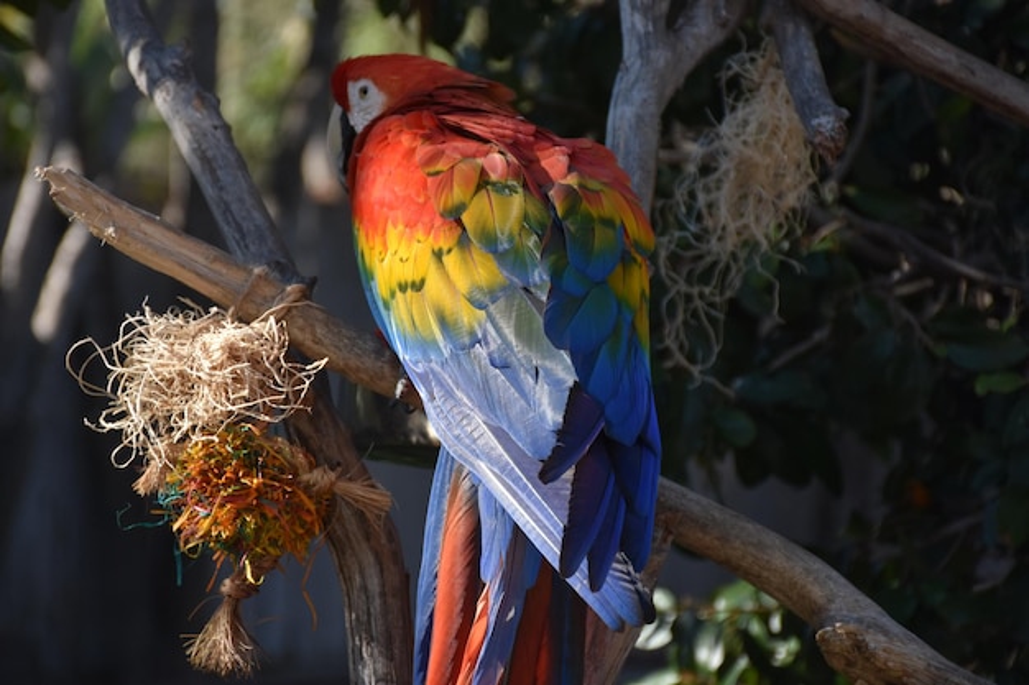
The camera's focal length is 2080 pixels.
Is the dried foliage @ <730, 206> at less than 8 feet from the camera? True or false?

true

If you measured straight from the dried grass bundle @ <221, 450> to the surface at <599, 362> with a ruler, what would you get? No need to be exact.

Taking depth into account, the dried grass bundle @ <221, 450> and the surface at <599, 362> are 1 foot apart.

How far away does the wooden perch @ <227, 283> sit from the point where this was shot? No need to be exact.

From the look of it, the wooden perch @ <227, 283> is 5 feet from the camera.

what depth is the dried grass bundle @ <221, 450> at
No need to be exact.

The camera's distance to the dried grass bundle @ <221, 450> comes out to 5 feet.

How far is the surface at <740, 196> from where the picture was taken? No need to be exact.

Seen from the camera, the surface at <740, 196> lies at a depth of 6 feet.

